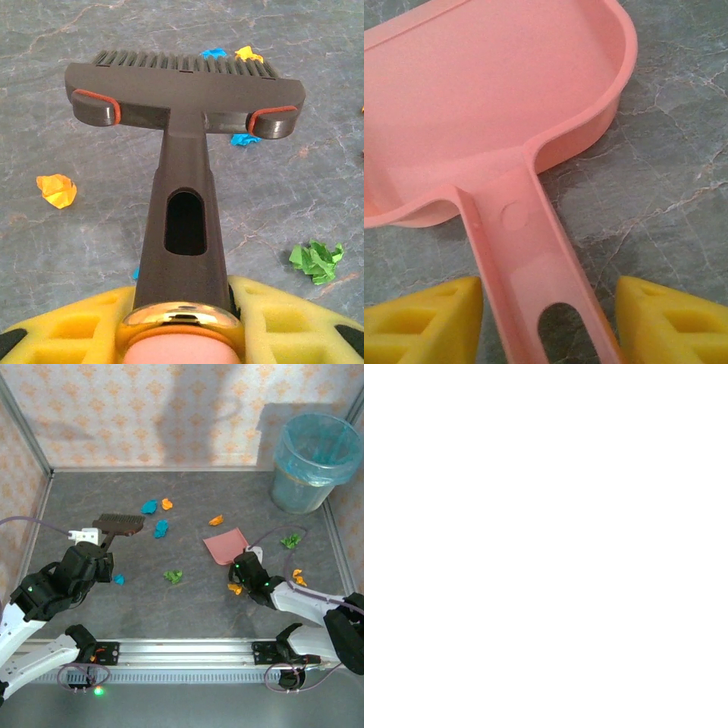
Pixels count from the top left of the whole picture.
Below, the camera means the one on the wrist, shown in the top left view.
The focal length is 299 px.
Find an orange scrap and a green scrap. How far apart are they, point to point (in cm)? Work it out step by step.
Orange scrap: at (57, 189), depth ~ 34.7 cm
Green scrap: at (316, 260), depth ~ 32.0 cm
Gap across the image ~ 30.0 cm
Depth gap = 34.7 - 32.0 = 2.7 cm
Distance = sqrt(gap across the image**2 + depth gap**2) = sqrt(30.0**2 + 2.7**2) = 30.1 cm
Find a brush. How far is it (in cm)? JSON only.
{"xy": [183, 91], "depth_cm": 16.1}
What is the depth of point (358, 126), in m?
0.439
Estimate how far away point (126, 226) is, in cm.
35.2
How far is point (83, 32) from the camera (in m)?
0.479
